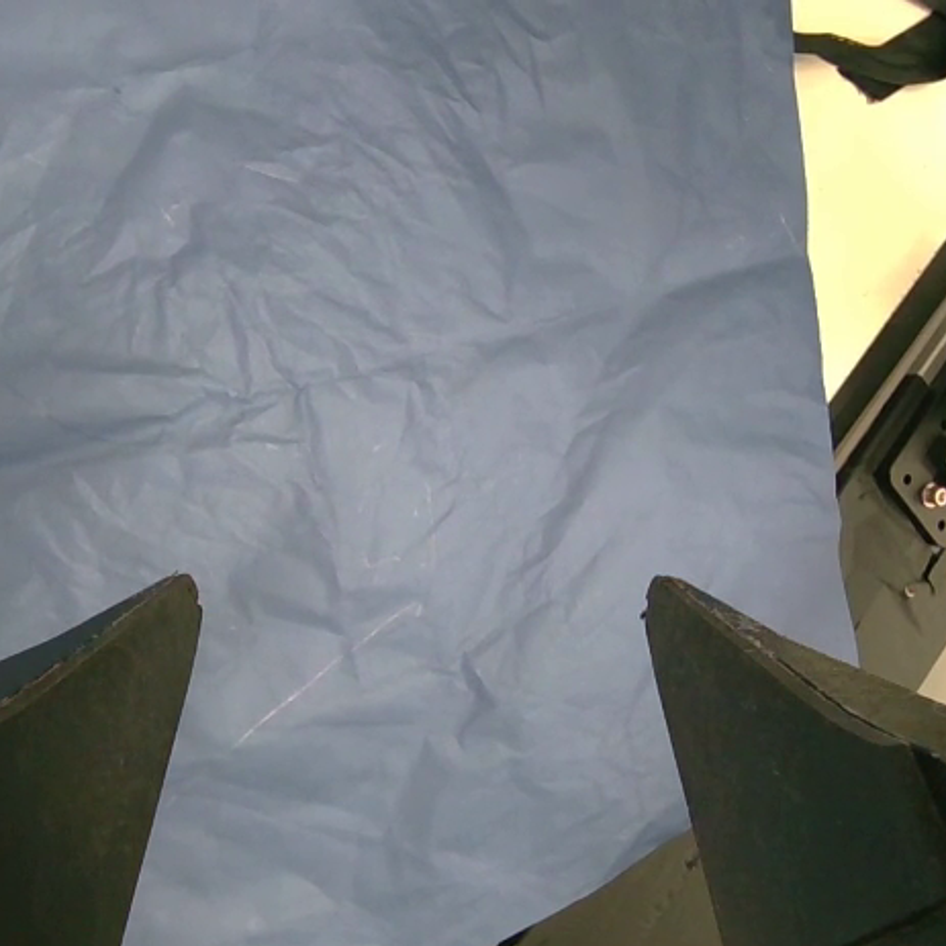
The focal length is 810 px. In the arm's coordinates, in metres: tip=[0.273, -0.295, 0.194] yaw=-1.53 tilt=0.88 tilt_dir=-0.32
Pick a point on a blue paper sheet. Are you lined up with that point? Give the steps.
Blue paper sheet: pixel (391, 317)
Going straight down, the gripper lands at: (249, 513)
Gap right in the picture ≈ 0.058 m
Gap up in the picture ≈ 0.079 m
Picture right, in the arm's axes = (cos(yaw), sin(yaw)) = (cos(-1.53), sin(-1.53)) = (0.041, -0.999)
Picture up, in the arm's axes = (-sin(yaw), cos(yaw)) = (0.999, 0.041)
Move = gap right × picture right + gap up × picture up = 0.058 × (0.041, -0.999) + 0.079 × (0.999, 0.041) = (0.081, -0.055) m
Target = tip + move = (0.273, -0.295) + (0.081, -0.055) = (0.354, -0.350) m
Distance to move = √(0.081² + (-0.055)²) = 0.098 m
Lined up (within 0.02 m)? 0.098 ≥ 0.02, so no
